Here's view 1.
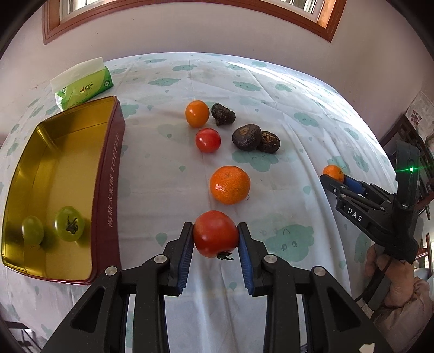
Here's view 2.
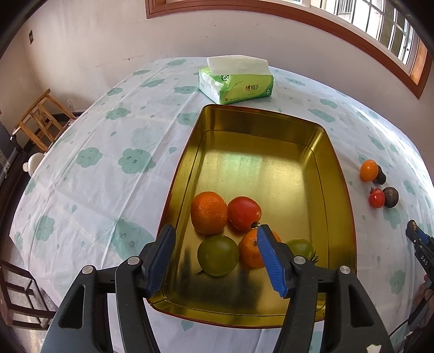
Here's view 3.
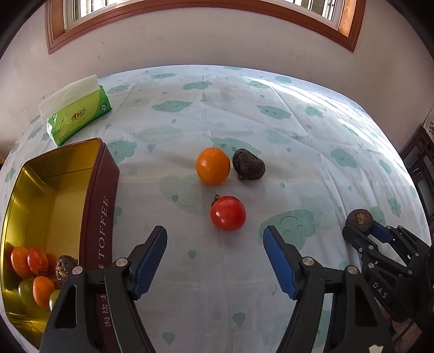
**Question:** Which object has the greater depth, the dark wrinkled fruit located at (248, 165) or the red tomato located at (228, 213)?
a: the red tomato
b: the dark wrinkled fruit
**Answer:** b: the dark wrinkled fruit

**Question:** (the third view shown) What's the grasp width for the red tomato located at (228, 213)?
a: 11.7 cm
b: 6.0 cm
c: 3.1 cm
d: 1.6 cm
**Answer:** c: 3.1 cm

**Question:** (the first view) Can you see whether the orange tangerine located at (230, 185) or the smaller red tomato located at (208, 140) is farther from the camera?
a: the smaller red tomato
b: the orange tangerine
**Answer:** a: the smaller red tomato

